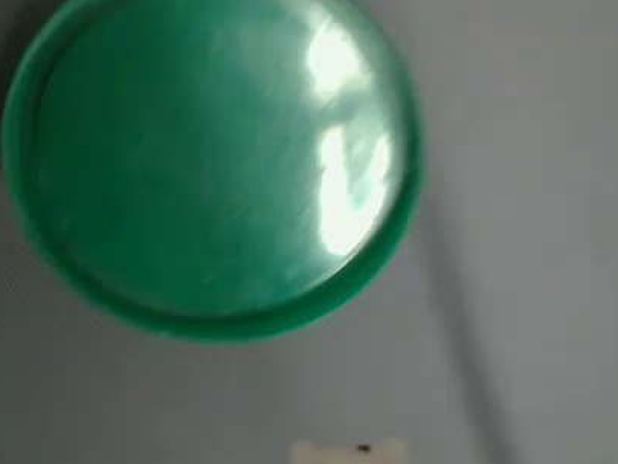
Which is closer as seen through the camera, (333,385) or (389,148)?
(389,148)

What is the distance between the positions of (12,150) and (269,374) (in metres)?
0.078

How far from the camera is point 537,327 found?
0.223 metres

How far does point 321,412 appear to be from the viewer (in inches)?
8.95

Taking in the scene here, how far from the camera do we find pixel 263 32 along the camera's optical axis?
0.618ft

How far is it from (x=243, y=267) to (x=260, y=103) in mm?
38

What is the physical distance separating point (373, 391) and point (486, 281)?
1.52 inches

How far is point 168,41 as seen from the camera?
18.8 centimetres

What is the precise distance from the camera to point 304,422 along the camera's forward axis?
0.748 feet

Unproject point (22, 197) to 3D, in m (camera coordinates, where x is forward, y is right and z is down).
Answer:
(0.196, -0.060, -0.007)

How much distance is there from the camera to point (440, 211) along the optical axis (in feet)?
0.687

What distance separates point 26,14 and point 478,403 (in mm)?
137

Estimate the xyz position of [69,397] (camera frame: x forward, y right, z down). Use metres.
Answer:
(0.221, -0.056, 0.039)

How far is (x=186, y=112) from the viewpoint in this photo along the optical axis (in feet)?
0.632

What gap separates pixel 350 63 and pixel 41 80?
63 millimetres

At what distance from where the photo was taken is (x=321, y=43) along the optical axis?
7.47 inches

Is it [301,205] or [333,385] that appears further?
[333,385]

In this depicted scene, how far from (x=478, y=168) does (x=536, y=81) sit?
22 mm

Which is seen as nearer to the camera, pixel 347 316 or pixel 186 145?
pixel 186 145

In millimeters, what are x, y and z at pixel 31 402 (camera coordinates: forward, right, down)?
(221, -65, 40)

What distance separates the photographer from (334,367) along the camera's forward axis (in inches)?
8.77
